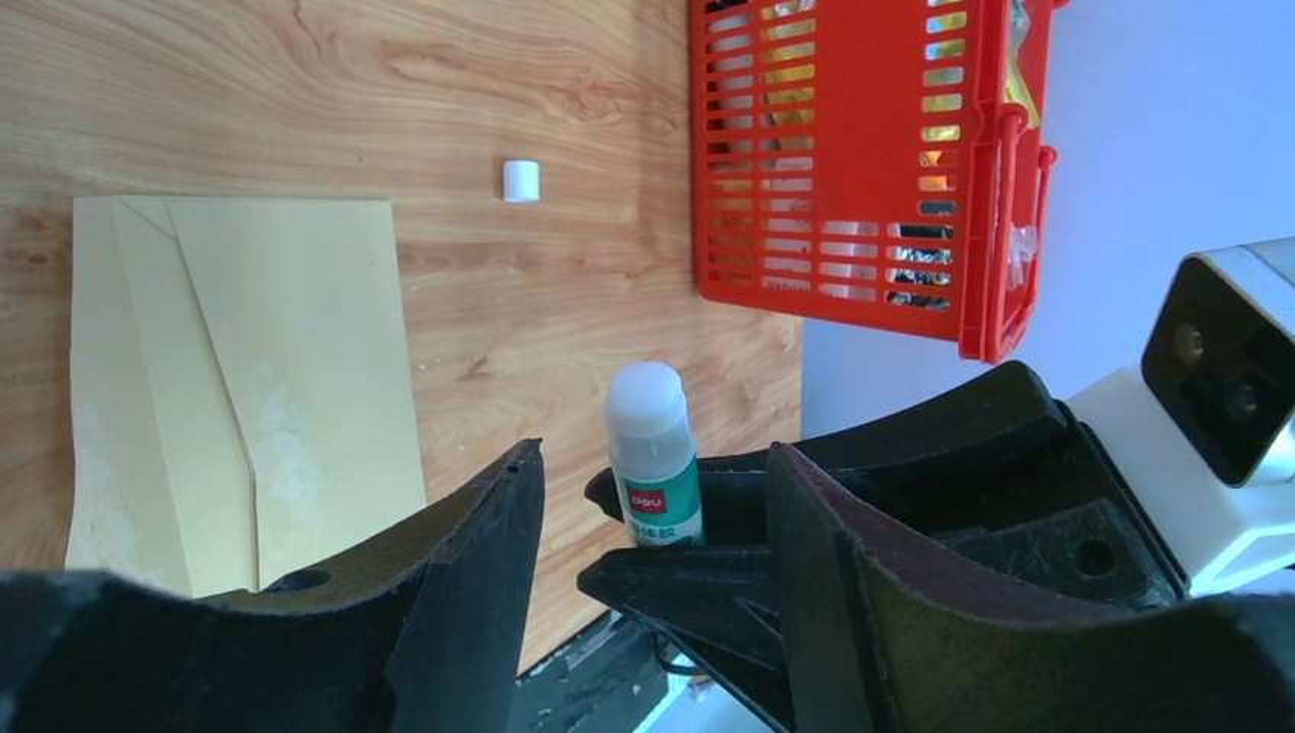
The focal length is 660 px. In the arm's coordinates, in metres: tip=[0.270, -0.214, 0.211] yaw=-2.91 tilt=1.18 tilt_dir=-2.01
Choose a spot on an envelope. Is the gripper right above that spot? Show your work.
Envelope: at (249, 457)
Spot straight below the gripper: (653, 450)
Gap right in the image ≈ 0.009 m, after correcting for the viewing angle (in raw pixels, the point is left of the landing spot)
Gap up in the image ≈ -0.029 m
Image right, in the arm's axes = (cos(yaw), sin(yaw)) = (cos(-2.91), sin(-2.91)) = (-0.973, -0.230)
Image up, in the arm's axes = (-sin(yaw), cos(yaw)) = (0.230, -0.973)
Move = gap right * image right + gap up * image up = 0.009 * (-0.973, -0.230) + (-0.029) * (0.230, -0.973) = (-0.015, 0.026) m
Target = tip + move = (0.270, -0.214) + (-0.015, 0.026) = (0.255, -0.188) m
Length of the move = sqrt((-0.015)^2 + 0.026^2) = 0.030 m
Lined up (within 0.02 m)? 0.030 >= 0.02, so no
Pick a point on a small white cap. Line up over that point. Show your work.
Small white cap: at (645, 411)
Spot straight below the gripper: (653, 450)
Gap right in the image ≈ -0.012 m
Gap up in the image ≈ 0.011 m
Image right, in the arm's axes = (cos(yaw), sin(yaw)) = (cos(-2.91), sin(-2.91)) = (-0.973, -0.230)
Image up, in the arm's axes = (-sin(yaw), cos(yaw)) = (0.230, -0.973)
Move = gap right * image right + gap up * image up = -0.012 * (-0.973, -0.230) + 0.011 * (0.230, -0.973) = (0.014, -0.008) m
Target = tip + move = (0.270, -0.214) + (0.014, -0.008) = (0.284, -0.222) m
Length of the move = sqrt(0.014^2 + (-0.008)^2) = 0.016 m
Lined up before the move (within 0.02 m)? 0.016 < 0.02, so yes
